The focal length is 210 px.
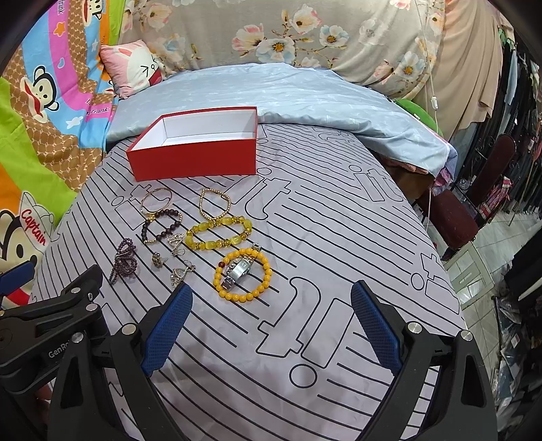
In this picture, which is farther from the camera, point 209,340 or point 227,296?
point 227,296

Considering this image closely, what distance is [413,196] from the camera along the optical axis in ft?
2.269

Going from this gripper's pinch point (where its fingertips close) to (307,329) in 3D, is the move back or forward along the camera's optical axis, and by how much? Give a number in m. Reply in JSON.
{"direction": "forward", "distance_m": 0.061}

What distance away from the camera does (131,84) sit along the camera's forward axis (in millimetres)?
651

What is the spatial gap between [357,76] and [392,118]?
60.9 centimetres

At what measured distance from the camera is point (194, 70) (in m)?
0.912

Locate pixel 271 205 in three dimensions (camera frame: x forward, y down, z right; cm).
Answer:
(29.8, -3.2, -0.1)

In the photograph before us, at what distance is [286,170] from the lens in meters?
0.355

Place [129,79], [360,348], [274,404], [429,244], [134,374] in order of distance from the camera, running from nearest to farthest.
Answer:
[134,374], [274,404], [360,348], [429,244], [129,79]

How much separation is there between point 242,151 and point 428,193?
2.806ft

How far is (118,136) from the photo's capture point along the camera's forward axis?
1.390 feet

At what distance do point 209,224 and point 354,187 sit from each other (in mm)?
240

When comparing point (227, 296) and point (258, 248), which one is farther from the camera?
point (258, 248)

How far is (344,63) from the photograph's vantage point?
0.904m

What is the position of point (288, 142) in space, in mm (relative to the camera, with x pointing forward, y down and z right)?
(422, -183, 35)

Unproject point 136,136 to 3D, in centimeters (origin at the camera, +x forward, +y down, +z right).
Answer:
(44.9, -25.1, -37.4)

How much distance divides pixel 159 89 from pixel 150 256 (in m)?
0.888

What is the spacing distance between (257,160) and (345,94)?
68.7 centimetres

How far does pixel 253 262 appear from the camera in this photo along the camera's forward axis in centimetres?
23.9

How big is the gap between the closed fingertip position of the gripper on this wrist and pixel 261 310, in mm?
87

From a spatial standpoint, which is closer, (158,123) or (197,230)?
(197,230)

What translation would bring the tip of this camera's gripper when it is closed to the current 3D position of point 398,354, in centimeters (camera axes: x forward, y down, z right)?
(-7.2, 1.0, 4.6)

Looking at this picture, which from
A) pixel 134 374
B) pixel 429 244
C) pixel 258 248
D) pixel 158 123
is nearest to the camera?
pixel 134 374

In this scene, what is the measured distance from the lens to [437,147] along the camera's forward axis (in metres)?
0.541

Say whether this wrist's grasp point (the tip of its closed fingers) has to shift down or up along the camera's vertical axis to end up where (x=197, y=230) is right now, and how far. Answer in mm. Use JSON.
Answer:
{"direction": "up", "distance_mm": 33}

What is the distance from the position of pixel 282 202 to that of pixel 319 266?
0.113 metres

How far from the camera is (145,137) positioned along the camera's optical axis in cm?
33.8
